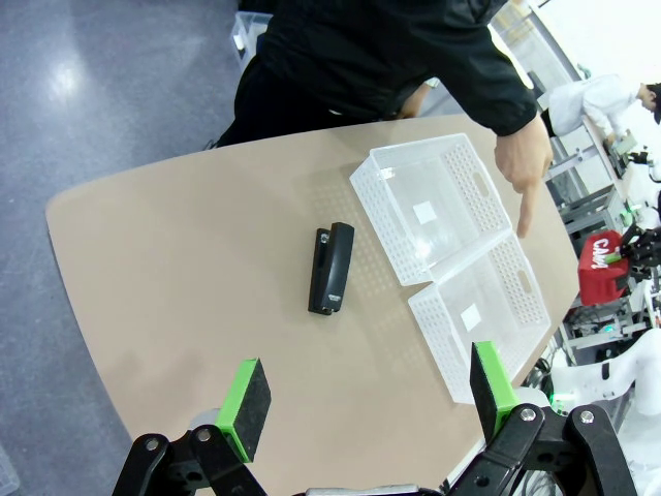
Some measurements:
[INFO] object length the black stapler at [334, 245]: 118 mm
[INFO] camera depth of the black stapler at [334, 245]: 470 mm
